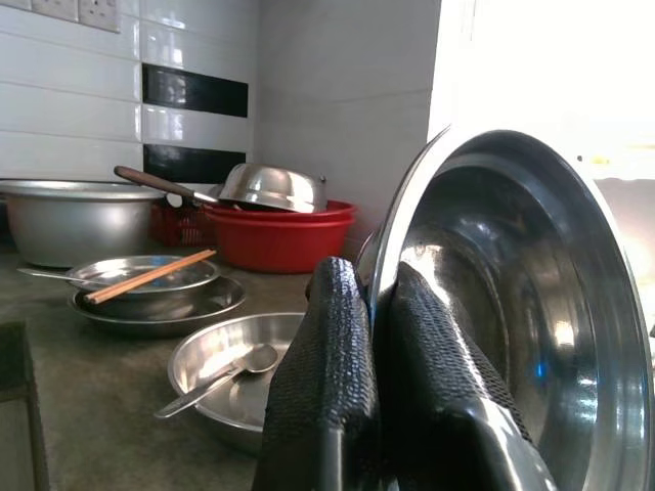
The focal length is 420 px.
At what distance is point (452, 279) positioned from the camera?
174 millimetres

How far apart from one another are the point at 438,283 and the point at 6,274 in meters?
0.67

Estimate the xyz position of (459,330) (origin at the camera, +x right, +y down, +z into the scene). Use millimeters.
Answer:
(22, 15, 69)

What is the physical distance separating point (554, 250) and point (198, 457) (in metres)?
0.23

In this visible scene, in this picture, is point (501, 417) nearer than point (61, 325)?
Yes

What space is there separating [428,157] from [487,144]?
0.05 m

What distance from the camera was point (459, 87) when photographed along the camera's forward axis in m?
0.73

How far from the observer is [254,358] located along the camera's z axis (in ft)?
1.19

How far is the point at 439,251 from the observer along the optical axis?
6.71 inches

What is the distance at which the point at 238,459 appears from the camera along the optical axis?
0.818ft

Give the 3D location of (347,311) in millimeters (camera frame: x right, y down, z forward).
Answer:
(3, 12, 71)

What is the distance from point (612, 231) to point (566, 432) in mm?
82

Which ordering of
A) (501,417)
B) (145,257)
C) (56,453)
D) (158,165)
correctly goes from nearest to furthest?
(501,417), (56,453), (145,257), (158,165)

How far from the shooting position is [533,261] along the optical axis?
180mm

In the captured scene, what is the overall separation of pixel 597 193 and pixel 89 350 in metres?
0.41

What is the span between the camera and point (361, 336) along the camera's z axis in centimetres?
6.6

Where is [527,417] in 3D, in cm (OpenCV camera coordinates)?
(8.2, 7.4, 17.1)

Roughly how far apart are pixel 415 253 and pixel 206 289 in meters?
0.35

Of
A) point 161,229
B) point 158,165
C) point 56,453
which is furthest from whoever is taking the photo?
point 158,165

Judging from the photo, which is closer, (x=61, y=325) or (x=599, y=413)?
(x=599, y=413)

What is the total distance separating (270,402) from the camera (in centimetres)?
6.2

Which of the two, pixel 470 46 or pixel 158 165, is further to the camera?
pixel 158 165

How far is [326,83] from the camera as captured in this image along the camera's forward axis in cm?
88.3
